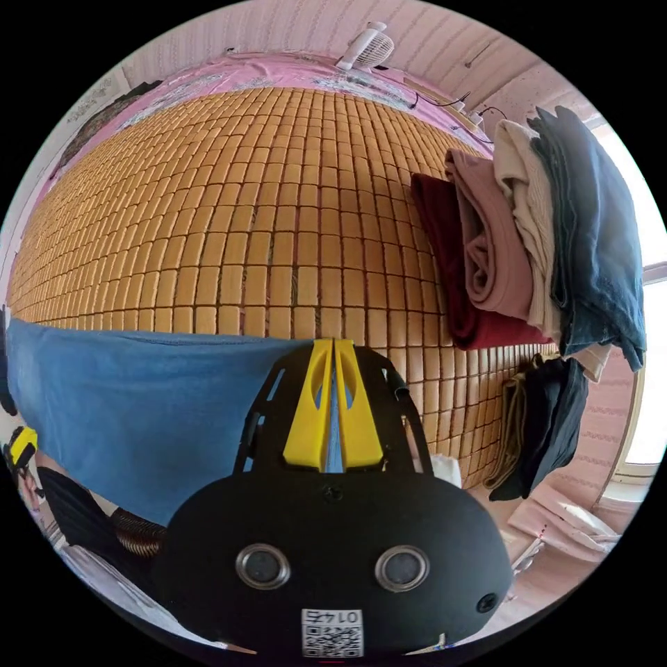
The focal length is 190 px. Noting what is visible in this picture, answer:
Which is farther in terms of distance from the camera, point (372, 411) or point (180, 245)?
point (180, 245)

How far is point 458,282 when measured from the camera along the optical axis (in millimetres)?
184

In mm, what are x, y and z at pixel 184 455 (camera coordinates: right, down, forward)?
(-151, 114, 139)

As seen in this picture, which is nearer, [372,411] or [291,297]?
[372,411]

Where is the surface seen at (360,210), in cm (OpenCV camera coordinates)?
(2.9, -15.7, 20.3)

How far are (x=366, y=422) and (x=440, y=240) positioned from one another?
243 millimetres

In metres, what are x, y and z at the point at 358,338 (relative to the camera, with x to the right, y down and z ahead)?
(0.022, -0.003, 0.189)

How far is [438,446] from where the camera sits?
20.6 cm

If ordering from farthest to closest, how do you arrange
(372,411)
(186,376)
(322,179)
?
(322,179) > (186,376) > (372,411)

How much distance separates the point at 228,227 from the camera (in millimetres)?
167

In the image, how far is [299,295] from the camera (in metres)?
0.179

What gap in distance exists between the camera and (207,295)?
0.518ft

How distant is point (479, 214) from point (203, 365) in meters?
0.296

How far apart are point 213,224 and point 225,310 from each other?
0.332ft

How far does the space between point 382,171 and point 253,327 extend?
0.280 m

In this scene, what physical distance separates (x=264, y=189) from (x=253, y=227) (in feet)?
0.196

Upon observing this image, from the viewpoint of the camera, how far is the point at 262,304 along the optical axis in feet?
0.560

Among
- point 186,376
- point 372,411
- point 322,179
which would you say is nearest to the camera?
point 372,411

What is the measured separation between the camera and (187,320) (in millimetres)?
152

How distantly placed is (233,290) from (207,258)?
0.047m

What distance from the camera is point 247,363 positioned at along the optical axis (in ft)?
0.534

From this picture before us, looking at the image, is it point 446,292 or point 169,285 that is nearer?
point 169,285

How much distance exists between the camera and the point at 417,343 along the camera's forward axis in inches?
8.10
